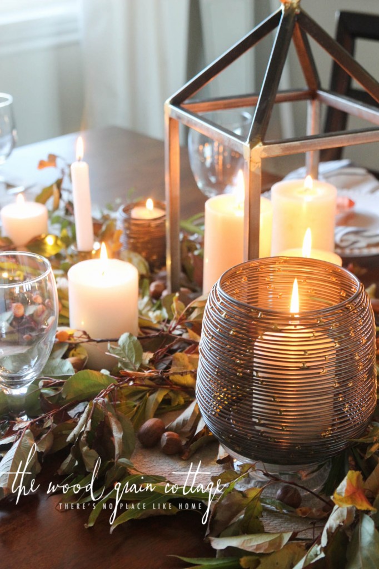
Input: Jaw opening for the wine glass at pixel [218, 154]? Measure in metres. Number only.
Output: 0.079
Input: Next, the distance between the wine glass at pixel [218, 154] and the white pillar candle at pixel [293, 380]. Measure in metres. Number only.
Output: 0.651
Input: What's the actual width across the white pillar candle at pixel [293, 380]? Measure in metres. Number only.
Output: 0.064
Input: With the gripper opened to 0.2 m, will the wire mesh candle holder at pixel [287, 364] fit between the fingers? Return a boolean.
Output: True
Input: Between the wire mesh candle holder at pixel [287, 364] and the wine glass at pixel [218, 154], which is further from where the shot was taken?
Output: wine glass
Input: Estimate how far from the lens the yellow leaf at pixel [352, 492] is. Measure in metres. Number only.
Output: 0.755
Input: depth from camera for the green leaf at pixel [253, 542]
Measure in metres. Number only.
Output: 0.776
